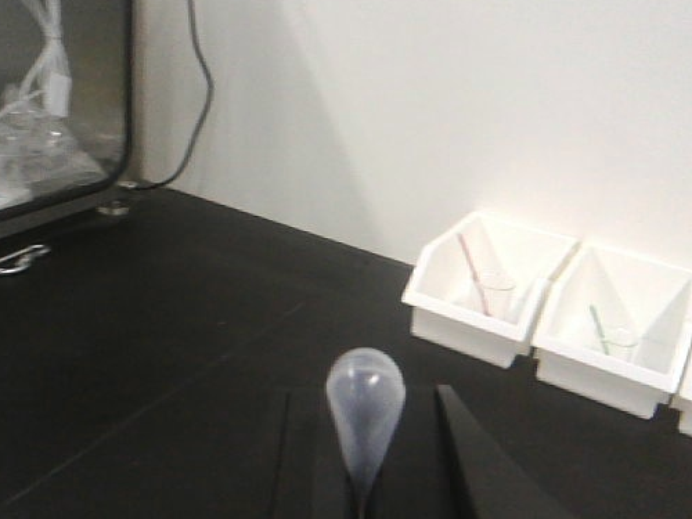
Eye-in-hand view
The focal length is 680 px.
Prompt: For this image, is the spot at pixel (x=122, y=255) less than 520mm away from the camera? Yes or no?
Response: no

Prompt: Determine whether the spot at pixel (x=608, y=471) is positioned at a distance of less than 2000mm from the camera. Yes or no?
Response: yes

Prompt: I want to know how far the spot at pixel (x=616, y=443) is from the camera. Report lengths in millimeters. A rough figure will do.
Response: I'd estimate 687mm.

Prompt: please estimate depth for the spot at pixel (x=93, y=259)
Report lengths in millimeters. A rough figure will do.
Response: 933mm.

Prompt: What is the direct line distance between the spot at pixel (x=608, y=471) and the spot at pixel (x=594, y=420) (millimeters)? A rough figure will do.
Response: Best guess: 80mm.

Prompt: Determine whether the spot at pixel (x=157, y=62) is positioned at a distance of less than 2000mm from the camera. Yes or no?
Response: yes

